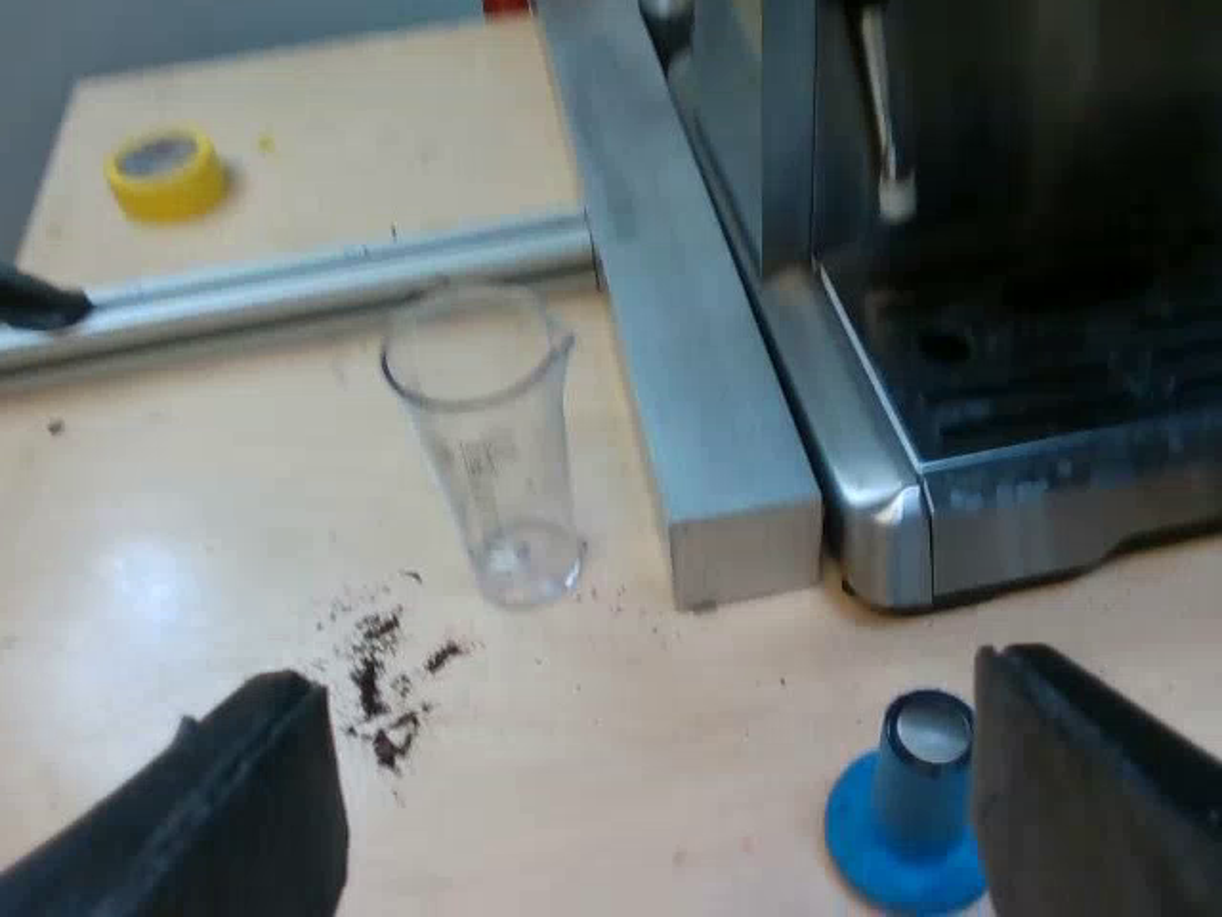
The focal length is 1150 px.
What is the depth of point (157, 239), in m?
0.589
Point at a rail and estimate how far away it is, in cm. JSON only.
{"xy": [287, 287], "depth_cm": 50.6}
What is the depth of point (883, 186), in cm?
41.6
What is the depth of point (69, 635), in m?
0.424
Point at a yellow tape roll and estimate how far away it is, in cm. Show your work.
Pixel: (168, 174)
Endpoints: (115, 194), (221, 164)
Size in pixels = √((221 - 115)² + (194 - 164)²) = 110 px
Real size ≈ 5.4 cm
Distance = focal length × real size / size in pixels = 1150 × 5.4 / 110 = 56.5 cm
